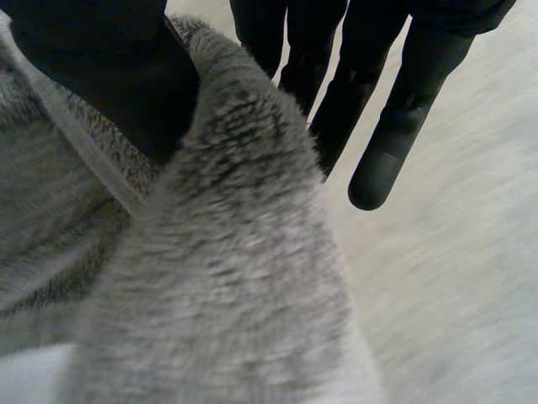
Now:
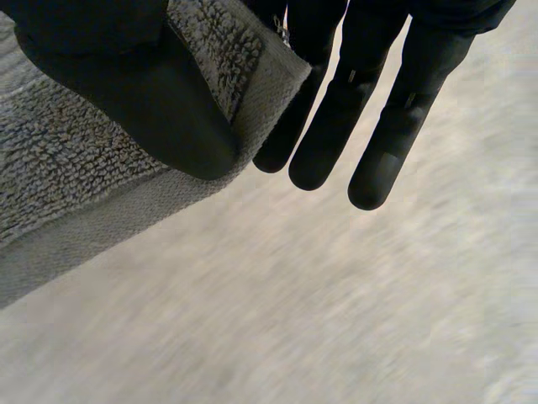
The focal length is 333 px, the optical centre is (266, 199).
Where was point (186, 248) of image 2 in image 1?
[398, 240]
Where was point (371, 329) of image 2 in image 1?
out of view
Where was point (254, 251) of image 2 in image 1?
[470, 242]
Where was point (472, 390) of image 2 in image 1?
out of view
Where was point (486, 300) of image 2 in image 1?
out of view
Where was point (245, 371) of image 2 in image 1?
[462, 367]
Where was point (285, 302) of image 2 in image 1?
[508, 298]
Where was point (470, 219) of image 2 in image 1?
out of view
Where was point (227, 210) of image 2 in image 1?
[439, 201]
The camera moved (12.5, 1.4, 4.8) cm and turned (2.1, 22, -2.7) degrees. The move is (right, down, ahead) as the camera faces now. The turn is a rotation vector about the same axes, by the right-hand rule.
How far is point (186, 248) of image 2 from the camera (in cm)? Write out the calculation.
Match in image 1: (398, 240)
Lens distortion: small
Corrected for the turn = (398, 240) rotated by (-2.1, -22, 2.7) degrees = (262, 252)
Disparity in x = 262 - 186 = 76 px
Pixels from centre = 262 - 266 = -4 px
Depth = (focal length × move right - pixels from centre × move ahead) / disparity = (333 × 12.5 - (-4) × 4.8) / 76 = (4162.5 - (-19.2)) / 76 = 4181.7 / 76 = 55.0 cm
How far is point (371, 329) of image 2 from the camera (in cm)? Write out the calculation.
Match in image 1: out of view, so can't triangulate
Estimated depth ≈ 64.5 cm
